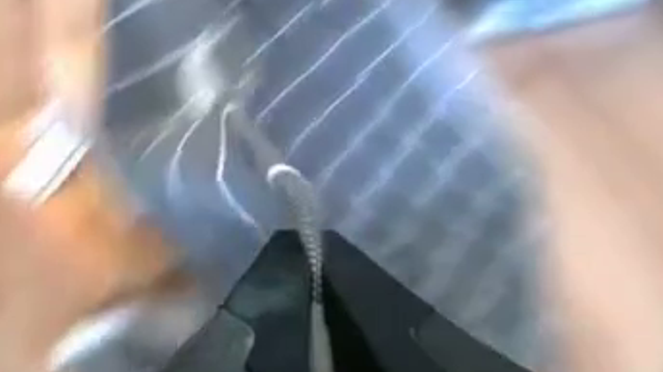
Next, the distance between pixel (621, 257) and pixel (363, 363). Measure in cm. Round it. Answer: 44
How far does pixel (579, 270) lie from the point of view of this shot? Measure in cm. Round it. Answer: 45
Judging by depth only, is pixel (128, 299) nearer to the viewer than pixel (363, 363)? True or false? Answer: False.
How far is pixel (563, 145) to pixel (128, 299)? Measure in cm. Round it. Answer: 36
Check which of pixel (563, 145) and pixel (384, 297) is farther from the camera. Answer: pixel (563, 145)
What's the camera's distance to pixel (78, 259)? Measure in cm. Round it. Answer: 41
